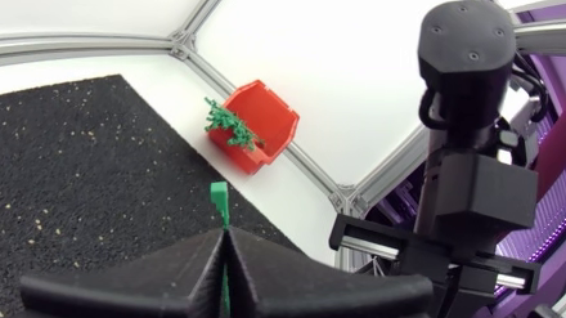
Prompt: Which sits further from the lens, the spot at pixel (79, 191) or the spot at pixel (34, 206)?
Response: the spot at pixel (79, 191)

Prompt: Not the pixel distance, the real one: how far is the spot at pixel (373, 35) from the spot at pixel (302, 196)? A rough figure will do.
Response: 48 cm

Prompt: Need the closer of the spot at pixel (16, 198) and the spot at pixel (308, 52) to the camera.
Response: the spot at pixel (16, 198)

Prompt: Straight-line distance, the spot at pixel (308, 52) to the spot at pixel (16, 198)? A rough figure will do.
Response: 76 cm

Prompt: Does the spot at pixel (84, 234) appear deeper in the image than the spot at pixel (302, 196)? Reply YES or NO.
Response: NO

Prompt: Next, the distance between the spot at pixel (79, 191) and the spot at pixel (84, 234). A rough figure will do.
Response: 6 cm

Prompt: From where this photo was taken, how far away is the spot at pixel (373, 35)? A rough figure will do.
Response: 74 cm

